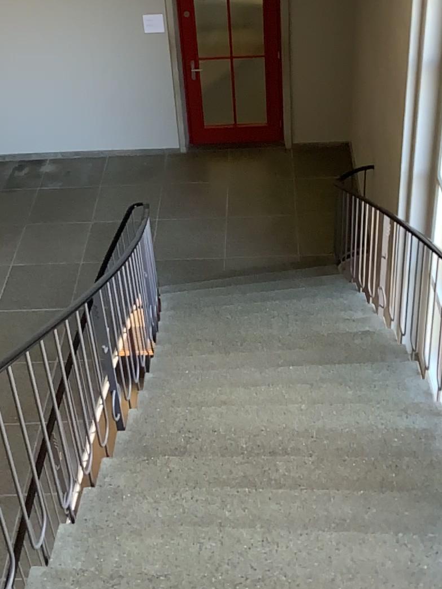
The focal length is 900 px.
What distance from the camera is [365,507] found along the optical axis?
11.8 ft

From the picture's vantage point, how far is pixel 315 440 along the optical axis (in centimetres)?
427

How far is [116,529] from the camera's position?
3477 mm

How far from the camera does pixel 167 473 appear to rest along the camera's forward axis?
3.97 m

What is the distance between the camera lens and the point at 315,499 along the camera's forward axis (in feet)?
12.0

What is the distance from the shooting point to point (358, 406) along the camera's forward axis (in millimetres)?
4687

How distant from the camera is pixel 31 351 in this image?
3159 mm

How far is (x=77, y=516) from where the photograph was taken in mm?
3603
